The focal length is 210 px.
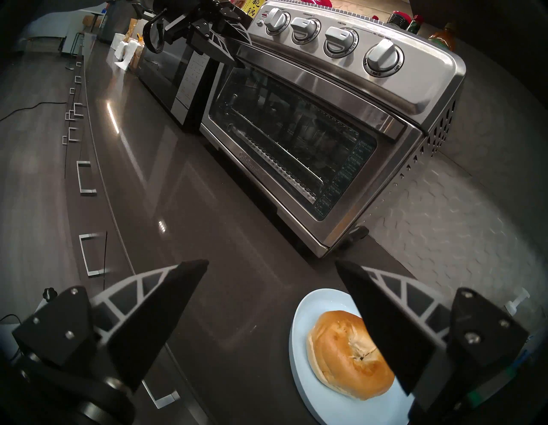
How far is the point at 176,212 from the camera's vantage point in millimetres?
270

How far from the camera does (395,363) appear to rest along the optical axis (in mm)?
60

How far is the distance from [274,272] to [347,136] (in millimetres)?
203

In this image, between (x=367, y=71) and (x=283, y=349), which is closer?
(x=283, y=349)

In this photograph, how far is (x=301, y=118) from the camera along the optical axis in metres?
0.307

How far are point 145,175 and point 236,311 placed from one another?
0.234 metres

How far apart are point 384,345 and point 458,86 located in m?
0.285

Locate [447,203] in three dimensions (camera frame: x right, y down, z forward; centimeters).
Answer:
(45.2, -1.0, 47.5)

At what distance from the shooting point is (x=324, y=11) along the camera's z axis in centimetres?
27.1

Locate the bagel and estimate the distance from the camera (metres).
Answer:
[340,350], 0.176 metres

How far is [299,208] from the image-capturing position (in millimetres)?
313

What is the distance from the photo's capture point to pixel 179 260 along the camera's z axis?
0.214 meters

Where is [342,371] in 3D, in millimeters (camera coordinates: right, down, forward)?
(63, 145, 164)

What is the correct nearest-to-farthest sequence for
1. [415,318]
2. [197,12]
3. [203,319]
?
1. [415,318]
2. [203,319]
3. [197,12]

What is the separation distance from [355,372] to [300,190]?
0.232m

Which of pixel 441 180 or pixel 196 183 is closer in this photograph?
pixel 196 183

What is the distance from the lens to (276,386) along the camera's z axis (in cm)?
15.9

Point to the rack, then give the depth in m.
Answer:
(283, 150), 0.330 m

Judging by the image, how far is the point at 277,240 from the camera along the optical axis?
33.8 cm
